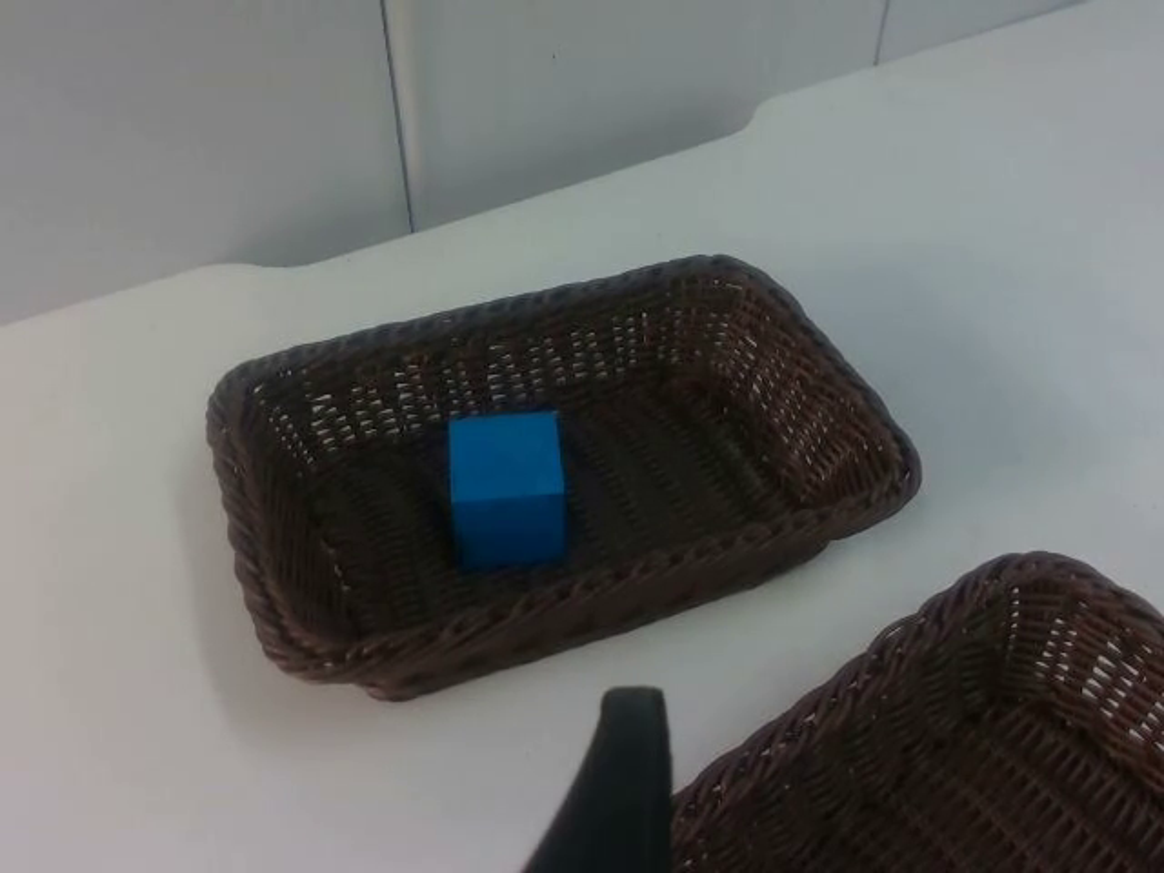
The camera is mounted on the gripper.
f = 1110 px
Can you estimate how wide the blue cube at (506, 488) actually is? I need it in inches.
roughly 2.0in

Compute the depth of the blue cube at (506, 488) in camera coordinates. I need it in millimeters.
I'd say 480mm.

